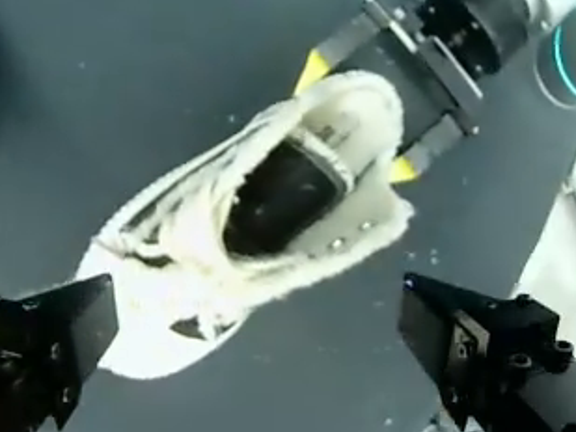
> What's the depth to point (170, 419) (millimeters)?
Roughly 228 millimeters.
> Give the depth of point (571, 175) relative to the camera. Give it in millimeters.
Roughly 1490 millimeters.
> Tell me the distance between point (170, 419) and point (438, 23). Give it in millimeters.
Roughly 323 millimeters.
